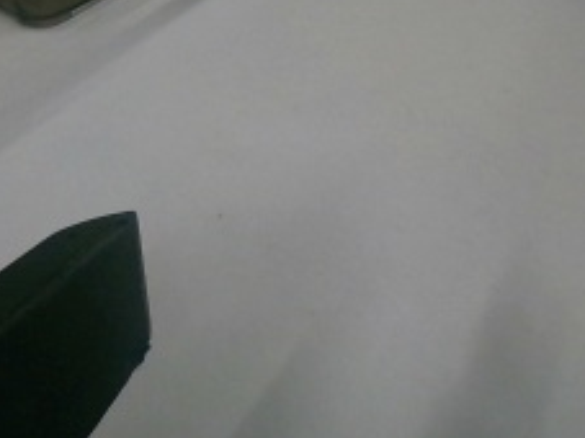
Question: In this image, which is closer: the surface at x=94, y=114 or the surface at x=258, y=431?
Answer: The surface at x=258, y=431

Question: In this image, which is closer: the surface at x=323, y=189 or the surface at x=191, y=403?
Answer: The surface at x=191, y=403

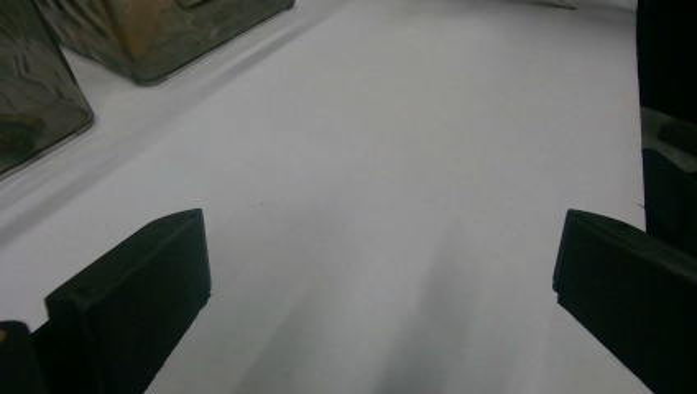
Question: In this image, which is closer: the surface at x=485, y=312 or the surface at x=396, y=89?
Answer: The surface at x=485, y=312

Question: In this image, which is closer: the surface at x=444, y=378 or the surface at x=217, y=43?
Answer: The surface at x=444, y=378

